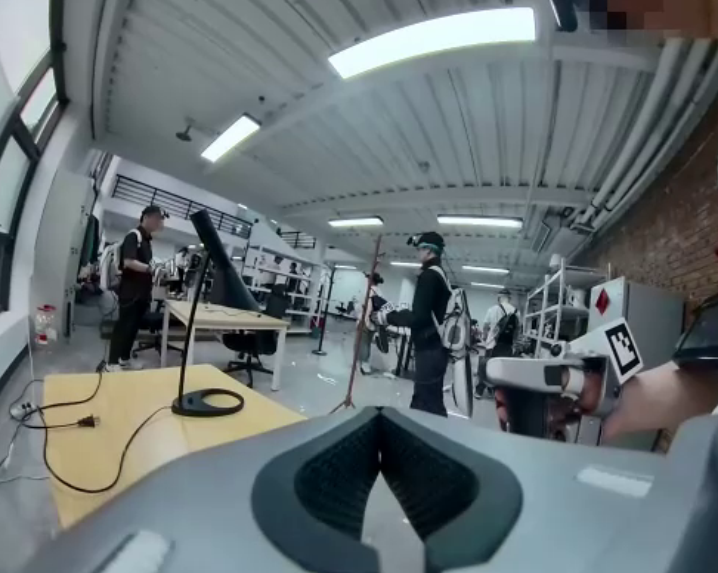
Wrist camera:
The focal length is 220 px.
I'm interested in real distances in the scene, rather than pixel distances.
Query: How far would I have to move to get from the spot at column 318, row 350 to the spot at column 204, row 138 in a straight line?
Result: I get 3.77 metres.
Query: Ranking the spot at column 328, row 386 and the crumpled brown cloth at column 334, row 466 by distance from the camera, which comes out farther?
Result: No crumpled brown cloth in view, so I can't say.
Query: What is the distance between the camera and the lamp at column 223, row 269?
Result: The lamp at column 223, row 269 sits about 0.53 metres away.
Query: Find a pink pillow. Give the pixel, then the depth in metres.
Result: I can't tell, because I don't see any pink pillow.
